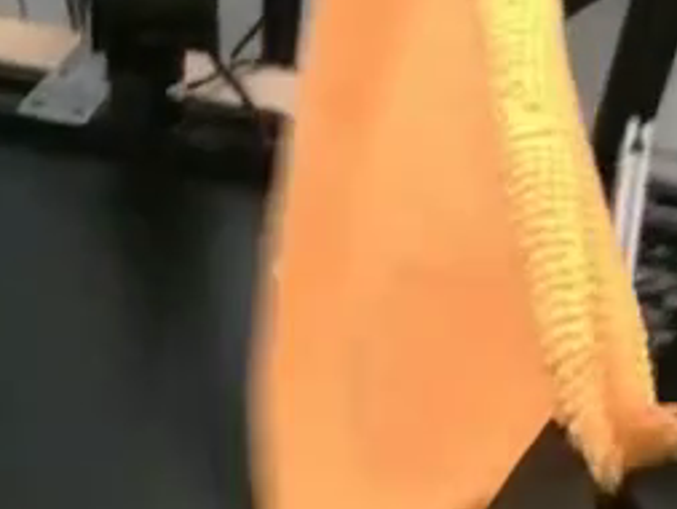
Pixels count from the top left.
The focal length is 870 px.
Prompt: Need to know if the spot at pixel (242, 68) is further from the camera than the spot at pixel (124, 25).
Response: Yep.

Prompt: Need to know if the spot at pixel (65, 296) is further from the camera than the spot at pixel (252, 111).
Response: Nope.

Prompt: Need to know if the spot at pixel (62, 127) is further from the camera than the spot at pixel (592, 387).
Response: Yep.

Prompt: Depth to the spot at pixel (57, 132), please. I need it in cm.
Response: 70.6

